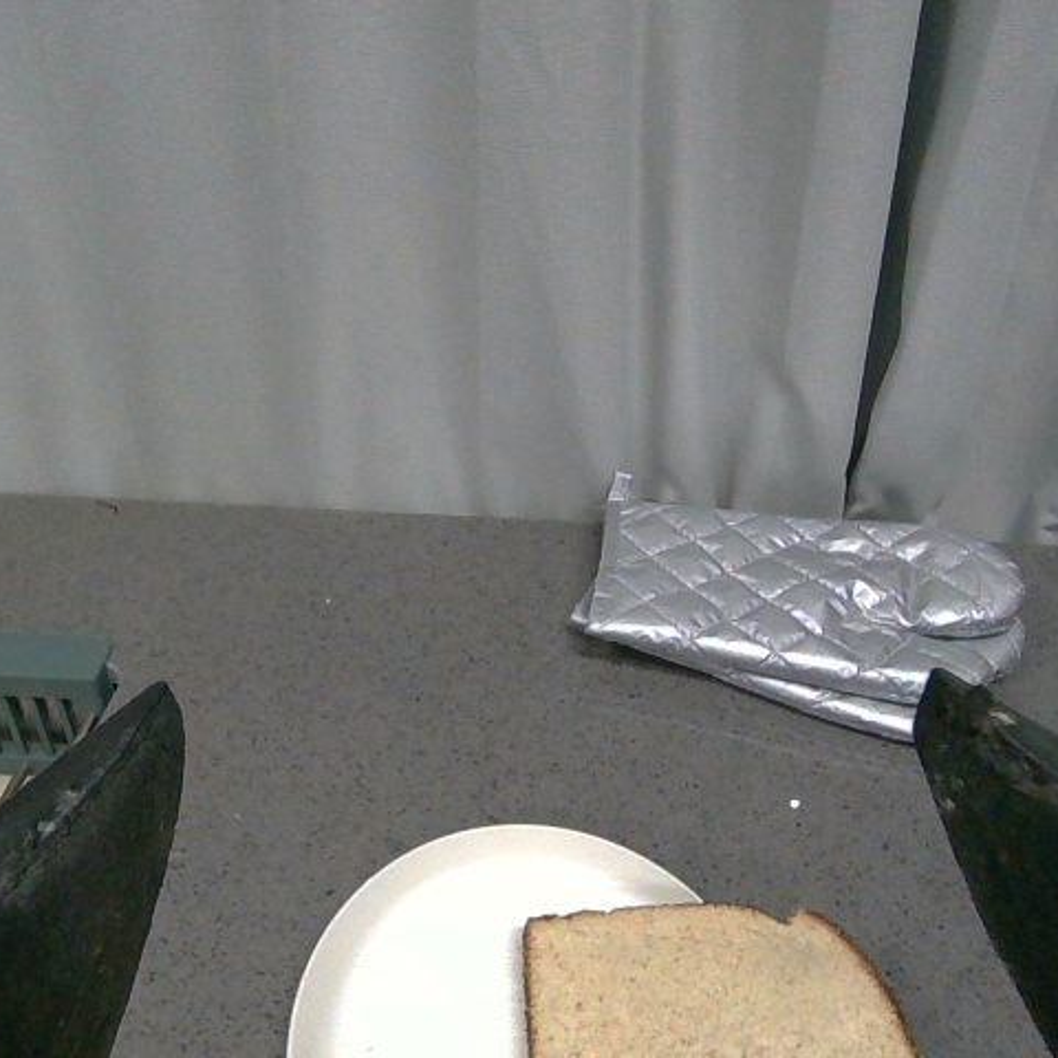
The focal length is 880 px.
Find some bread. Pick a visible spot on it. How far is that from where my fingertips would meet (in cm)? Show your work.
Where the fingertips would meet: pixel (546, 701), depth ≈ 10.2 cm
Bread: pixel (713, 988), depth ≈ 33.4 cm
Forward = object depth - fingertip depth = 33.4 - 10.2 = 23.2 cm
Right of the fingertips ≈ 8.7 cm
Down from the fingertips ≈ 15.2 cm
Straight-line distance = √(forward² + right² + down²) = √(23.2² + 8.7² + 15.2²) = 29.1 cm
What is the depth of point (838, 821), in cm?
43.6
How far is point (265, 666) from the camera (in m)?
0.51
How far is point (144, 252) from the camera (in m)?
0.57
